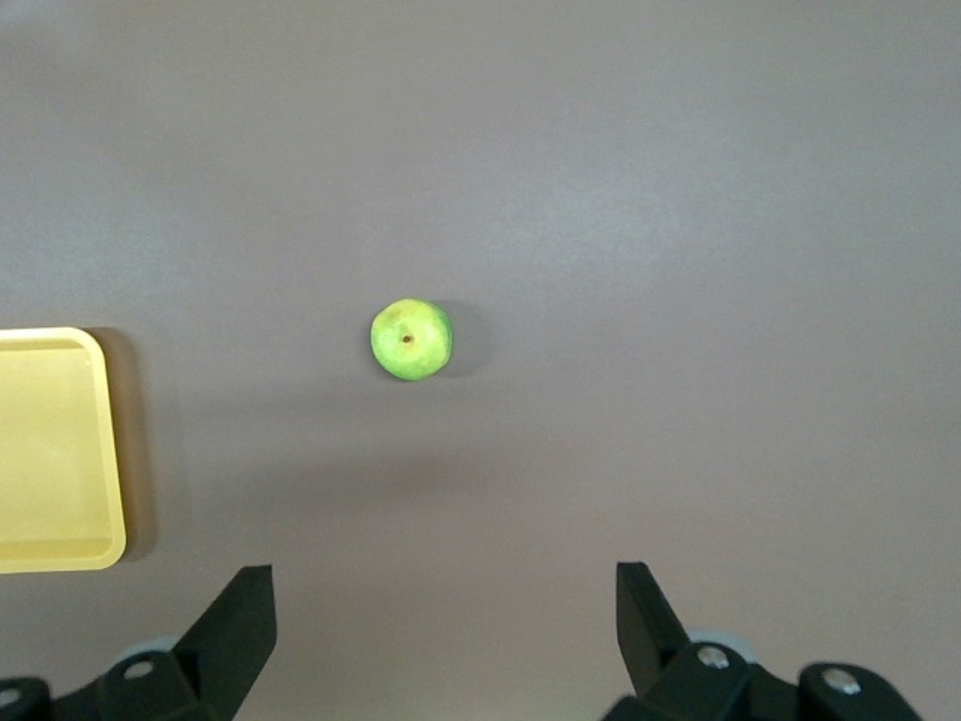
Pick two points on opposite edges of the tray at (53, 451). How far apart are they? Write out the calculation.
Physical size ≈ 26.3 cm
Opposite edges: (63, 328), (63, 570)
Size in pixels = 570 - 328 = 242 px
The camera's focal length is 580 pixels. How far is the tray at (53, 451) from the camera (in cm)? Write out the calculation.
Distance from the camera = focal length · physical size / size in pixels = 580 · 26.3 / 242 = 63.0 cm
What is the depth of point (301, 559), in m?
0.648
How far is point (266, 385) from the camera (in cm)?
62.5
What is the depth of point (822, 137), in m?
0.579
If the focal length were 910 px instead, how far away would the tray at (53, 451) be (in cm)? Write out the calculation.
Distance from the camera = focal length · physical size / size in pixels = 910 · 26.3 / 242 = 98.9 cm
